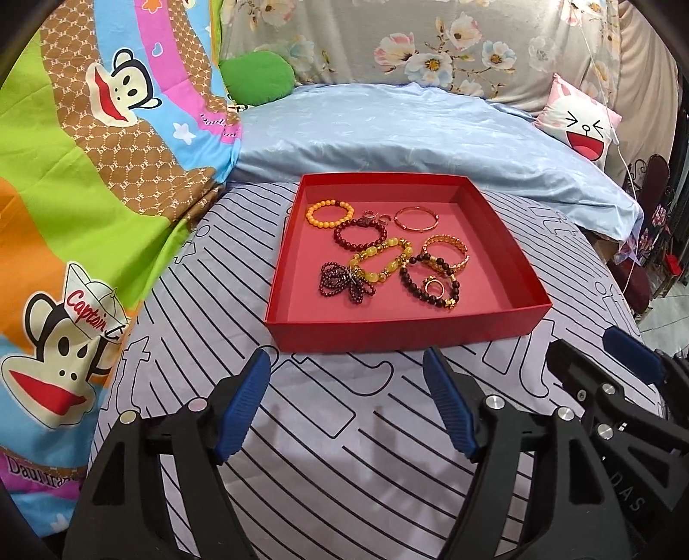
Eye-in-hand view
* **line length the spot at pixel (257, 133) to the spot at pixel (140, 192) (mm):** 313
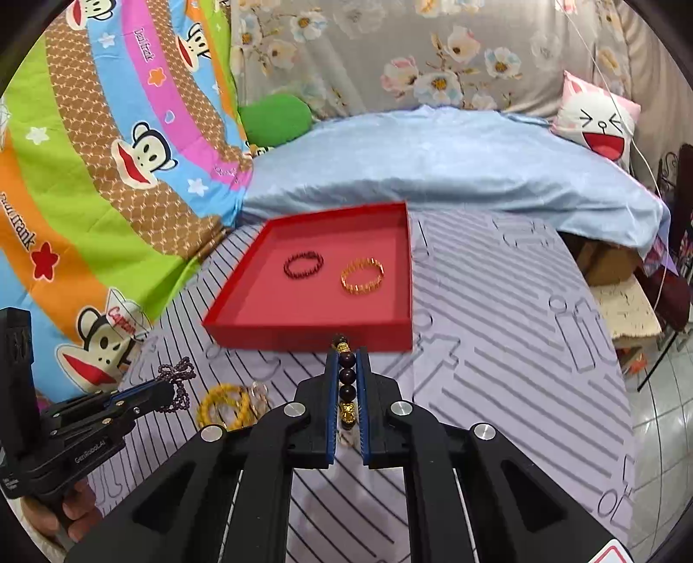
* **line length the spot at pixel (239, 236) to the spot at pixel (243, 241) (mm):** 30
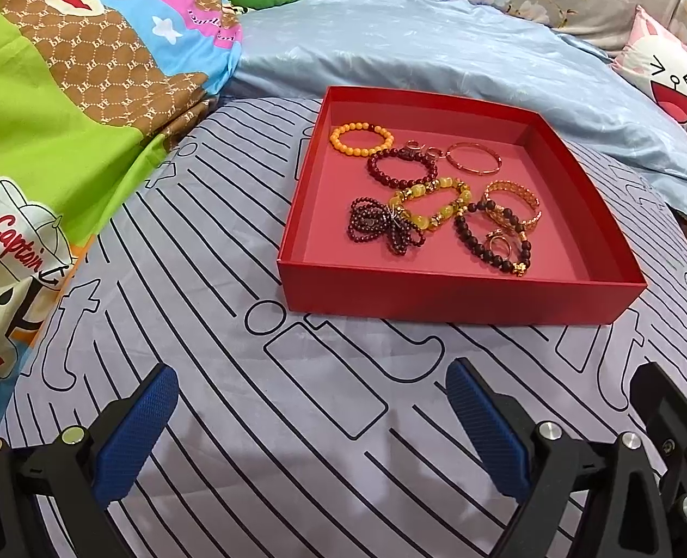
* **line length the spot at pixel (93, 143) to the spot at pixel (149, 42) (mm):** 196
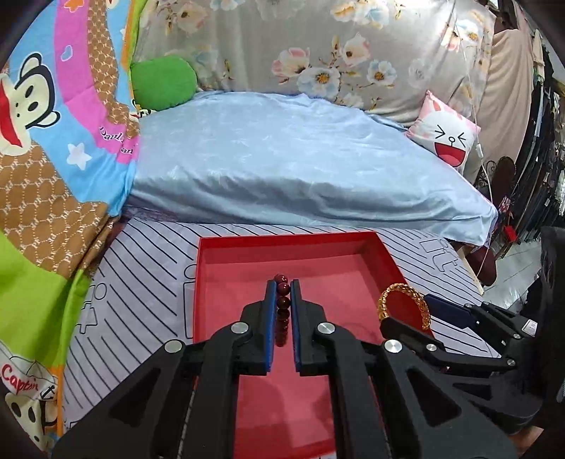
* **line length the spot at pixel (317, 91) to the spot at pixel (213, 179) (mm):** 906
